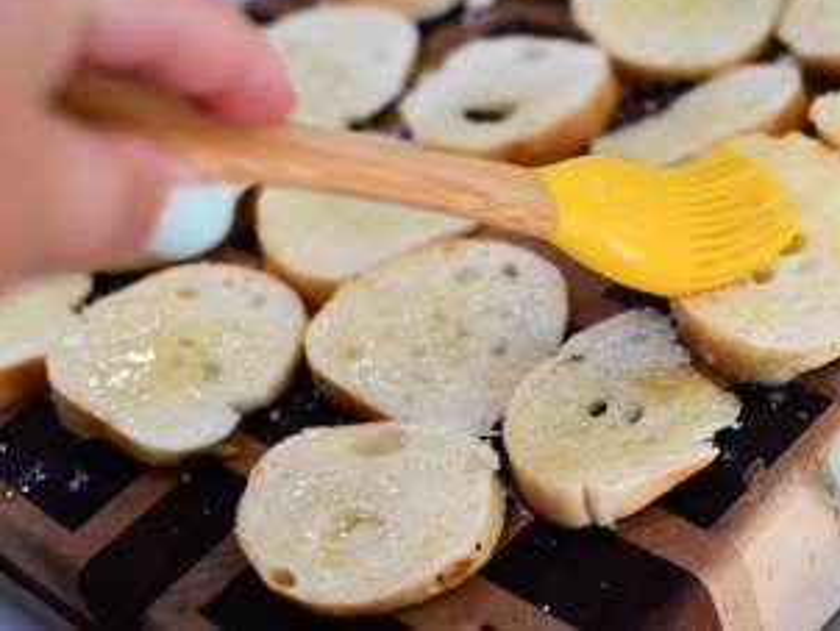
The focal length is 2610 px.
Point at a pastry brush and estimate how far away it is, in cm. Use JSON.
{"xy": [499, 195], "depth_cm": 55.1}
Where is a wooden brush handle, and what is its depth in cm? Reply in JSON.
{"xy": [321, 157], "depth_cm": 50.8}
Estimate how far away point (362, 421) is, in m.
0.617
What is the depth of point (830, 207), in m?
0.625
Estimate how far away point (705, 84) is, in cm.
69.4
